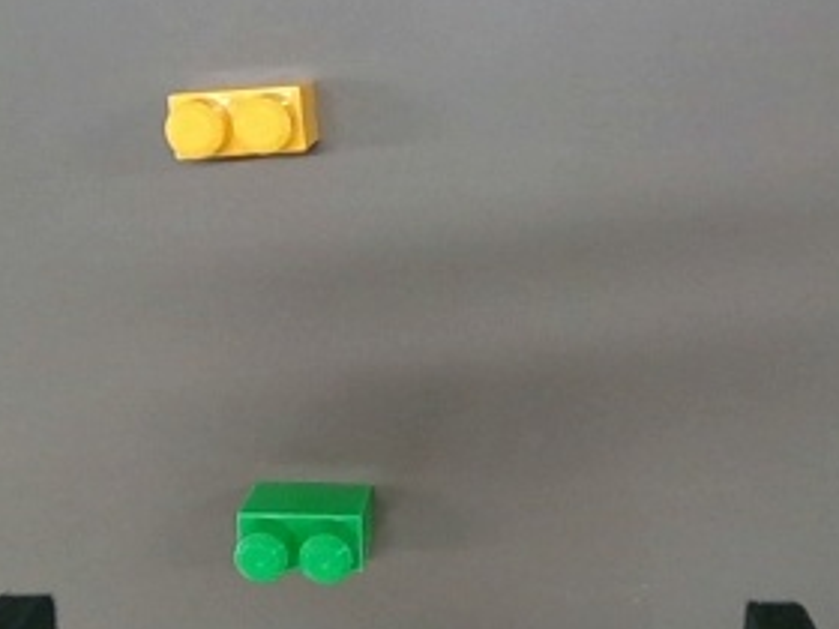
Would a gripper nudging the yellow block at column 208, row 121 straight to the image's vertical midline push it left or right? Right.
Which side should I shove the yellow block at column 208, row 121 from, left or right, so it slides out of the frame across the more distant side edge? Left.
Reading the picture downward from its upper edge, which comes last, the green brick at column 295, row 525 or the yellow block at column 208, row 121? The green brick.
